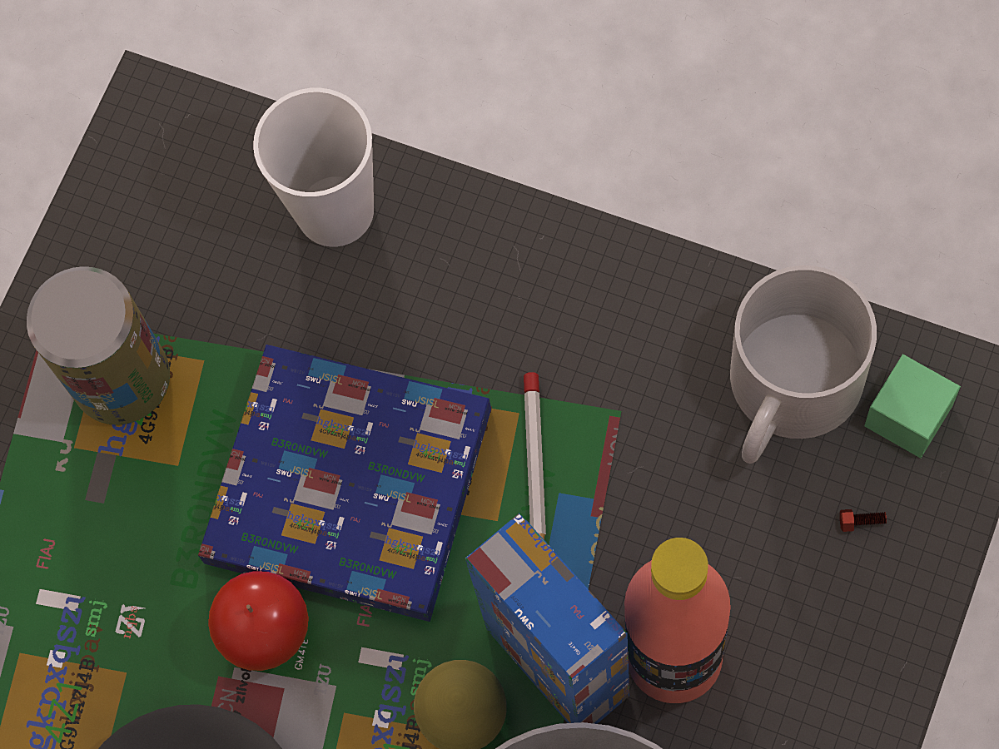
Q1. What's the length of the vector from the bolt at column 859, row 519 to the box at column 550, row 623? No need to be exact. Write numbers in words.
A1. Twenty-eight centimetres.

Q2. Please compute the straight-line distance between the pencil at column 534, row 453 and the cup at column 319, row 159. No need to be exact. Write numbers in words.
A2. Twenty-five centimetres.

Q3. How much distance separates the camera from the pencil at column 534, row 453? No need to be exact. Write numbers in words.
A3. One hundred forty-six centimetres.

